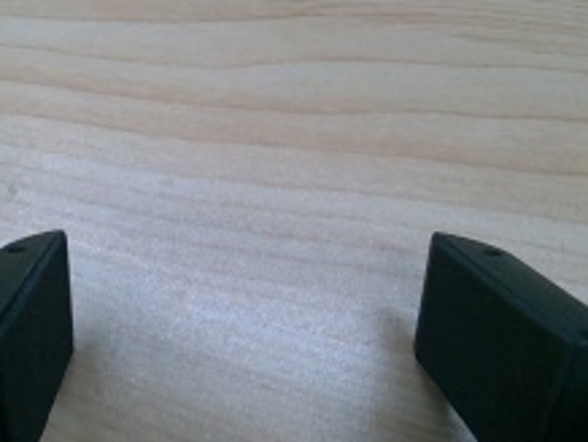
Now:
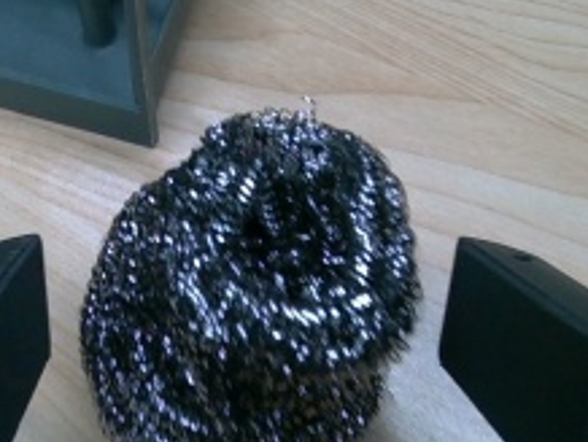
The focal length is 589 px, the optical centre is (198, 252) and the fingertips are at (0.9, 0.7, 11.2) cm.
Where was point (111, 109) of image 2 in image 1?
out of view
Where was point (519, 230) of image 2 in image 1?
[53, 59]
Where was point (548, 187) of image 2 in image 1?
[86, 19]
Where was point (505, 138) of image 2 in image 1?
out of view
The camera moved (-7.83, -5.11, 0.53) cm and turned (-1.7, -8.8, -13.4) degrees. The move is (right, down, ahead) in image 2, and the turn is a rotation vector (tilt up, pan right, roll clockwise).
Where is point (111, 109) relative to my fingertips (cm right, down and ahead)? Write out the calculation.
In image 1: out of view, so can't triangulate
Depth by eye ≈ 14.9 cm
Right of the camera = (x - centre x) × depth / focal length = (111 - 198) × 14.9 / 589 = -2.2 cm
Down from the camera = (y - centre y) × depth / focal length = (109 - 252) × 14.9 / 589 = -3.6 cm
From the fingertips = (right, down, depth) - fingertips = (-2.2, -3.6, 14.9) - (0.9, 0.7, 11.2) = (-3.1, -4.3, 3.7) cm
Between the fingers? no
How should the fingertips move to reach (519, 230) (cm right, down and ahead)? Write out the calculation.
In image 1: (53, 59)
Lens distortion: small
With the camera's turn undone = (53, 59) rotated by (1.7, 8.8, 13.4) degrees = (194, 26)
Parallax in x = 194 - 519 = -325 px
Pixels from centre = 194 - 198 = -4 px
Depth = (focal length × move right - pixels from centre × move ahead) / parallax = (589 × (-7.83) - (-4) × 0.53) / (-325) = (-4611.87 - (-2.12)) / (-325) = -4609.75 / (-325) = 14.2 cm
Right of the camera = (x - centre x) × depth / focal length = (519 - 198) × 14.2 / 589 = 7.7 cm
Down from the camera = (y - centre y) × depth / focal length = (230 - 252) × 14.2 / 589 = -0.5 cm
From the fingertips = (right, down, depth) - fingertips = (7.7, -0.5, 14.2) - (0.9, 0.7, 11.2) = (6.8, -1.2, 3.0) cm
Between the fingers? no
